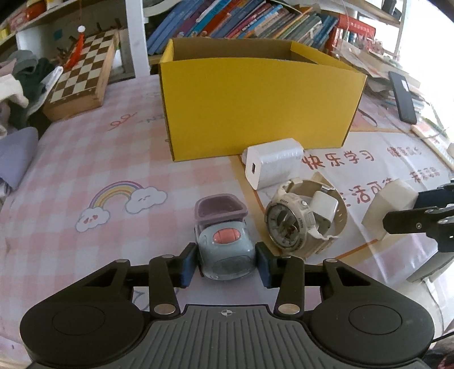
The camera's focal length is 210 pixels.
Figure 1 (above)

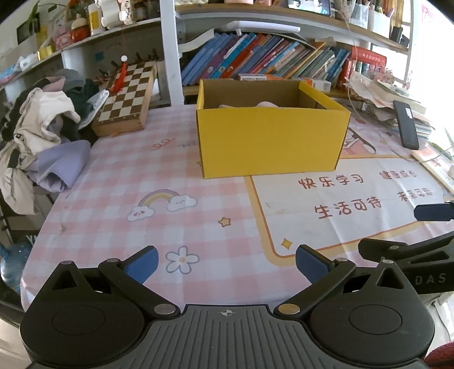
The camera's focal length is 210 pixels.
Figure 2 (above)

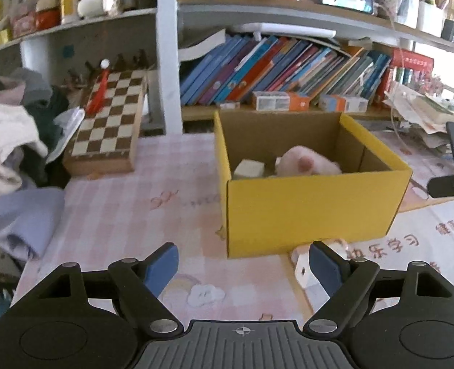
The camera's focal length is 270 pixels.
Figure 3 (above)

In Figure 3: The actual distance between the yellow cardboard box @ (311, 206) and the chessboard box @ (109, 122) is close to forty-two centimetres.
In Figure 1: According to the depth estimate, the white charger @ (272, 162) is nineteen centimetres from the camera.
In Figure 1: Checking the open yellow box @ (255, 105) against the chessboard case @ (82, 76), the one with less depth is the open yellow box.
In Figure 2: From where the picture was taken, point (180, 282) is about twenty-one centimetres away.
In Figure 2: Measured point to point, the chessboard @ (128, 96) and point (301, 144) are forty-seven centimetres apart.
